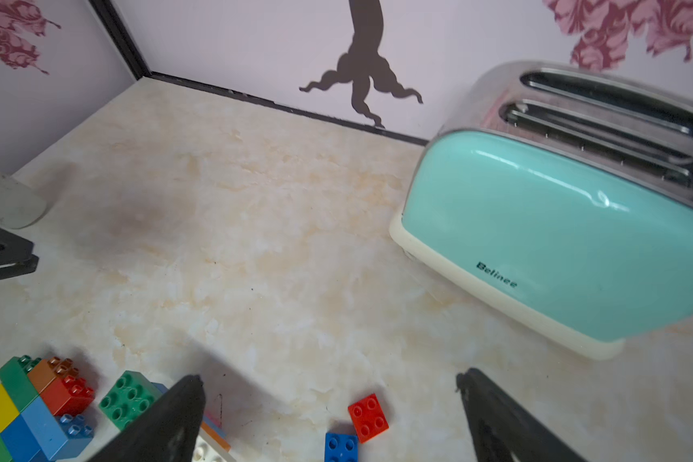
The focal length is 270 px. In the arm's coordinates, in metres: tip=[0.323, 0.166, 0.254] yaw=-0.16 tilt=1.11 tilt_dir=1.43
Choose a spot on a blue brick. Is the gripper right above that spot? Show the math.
Blue brick: at (340, 443)
Going straight down, the gripper lands at: (342, 434)
Gap right in the picture ≈ -0.003 m
Gap up in the picture ≈ -0.008 m
Picture right, in the arm's axes = (cos(yaw), sin(yaw)) = (cos(-0.16), sin(-0.16)) = (0.987, -0.159)
Picture up, in the arm's axes = (-sin(yaw), cos(yaw)) = (0.159, 0.987)
Move = gap right * picture right + gap up * picture up = -0.003 * (0.987, -0.159) + (-0.008) * (0.159, 0.987) = (-0.004, -0.007) m
Goal = tip + move = (0.323, 0.166) + (-0.004, -0.007) = (0.319, 0.159) m
Distance to move = sqrt((-0.004)^2 + (-0.007)^2) = 0.008 m
Lined up (within 0.02 m)? 0.008 < 0.02, so yes
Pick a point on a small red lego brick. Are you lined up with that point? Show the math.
Small red lego brick: at (367, 415)
Going straight down, the gripper lands at: (342, 434)
Gap right in the picture ≈ 0.025 m
Gap up in the picture ≈ 0.015 m
Picture right, in the arm's axes = (cos(yaw), sin(yaw)) = (cos(-0.16), sin(-0.16)) = (0.987, -0.159)
Picture up, in the arm's axes = (-sin(yaw), cos(yaw)) = (0.159, 0.987)
Move = gap right * picture right + gap up * picture up = 0.025 * (0.987, -0.159) + 0.015 * (0.159, 0.987) = (0.027, 0.011) m
Goal = tip + move = (0.323, 0.166) + (0.027, 0.011) = (0.350, 0.177) m
Distance to move = sqrt(0.027^2 + 0.011^2) = 0.029 m
Lined up (within 0.02 m)? 0.029 >= 0.02, so no
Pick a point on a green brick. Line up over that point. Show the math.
Green brick: at (132, 395)
Going straight down, the gripper lands at: (342, 434)
Gap right in the picture ≈ -0.192 m
Gap up in the picture ≈ 0.023 m
Picture right, in the arm's axes = (cos(yaw), sin(yaw)) = (cos(-0.16), sin(-0.16)) = (0.987, -0.159)
Picture up, in the arm's axes = (-sin(yaw), cos(yaw)) = (0.159, 0.987)
Move = gap right * picture right + gap up * picture up = -0.192 * (0.987, -0.159) + 0.023 * (0.159, 0.987) = (-0.186, 0.053) m
Goal = tip + move = (0.323, 0.166) + (-0.186, 0.053) = (0.137, 0.219) m
Distance to move = sqrt((-0.186)^2 + 0.053^2) = 0.193 m
Lined up to begin with (within 0.02 m)? 0.193 >= 0.02, so no
